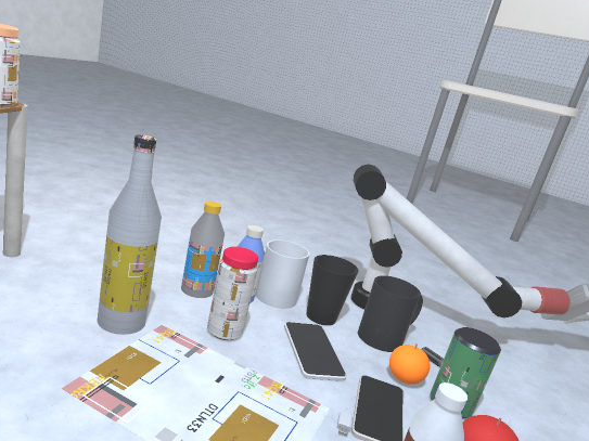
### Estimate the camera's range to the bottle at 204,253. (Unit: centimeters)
The depth is 89.2 centimeters.

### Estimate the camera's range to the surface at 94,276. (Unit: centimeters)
The depth is 90.1 centimeters.

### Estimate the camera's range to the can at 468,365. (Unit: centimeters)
The depth is 74.6 centimeters.

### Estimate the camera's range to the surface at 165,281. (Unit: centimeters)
The depth is 95.1 centimeters.

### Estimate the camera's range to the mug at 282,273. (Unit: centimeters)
The depth is 93.6 centimeters.

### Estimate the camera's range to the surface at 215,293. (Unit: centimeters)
The depth is 79.9 centimeters.

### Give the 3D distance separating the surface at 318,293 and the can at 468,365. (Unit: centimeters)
Estimated: 27.9 centimeters.

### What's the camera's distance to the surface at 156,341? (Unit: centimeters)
About 76.4 centimeters.

